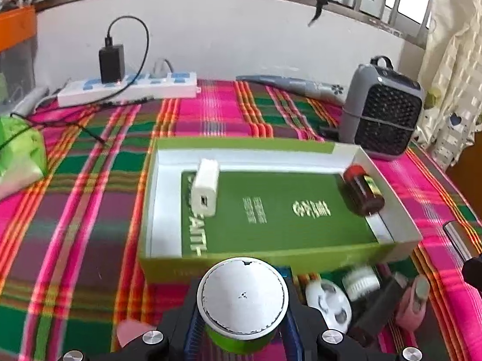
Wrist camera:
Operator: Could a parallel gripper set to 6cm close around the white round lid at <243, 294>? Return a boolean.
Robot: true
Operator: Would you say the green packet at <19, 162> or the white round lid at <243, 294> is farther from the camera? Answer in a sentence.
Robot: Of the green packet at <19, 162> and the white round lid at <243, 294>, the camera is farther from the green packet.
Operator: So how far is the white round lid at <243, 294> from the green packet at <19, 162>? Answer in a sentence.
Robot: The straight-line distance between the white round lid at <243, 294> and the green packet at <19, 162> is 11in.
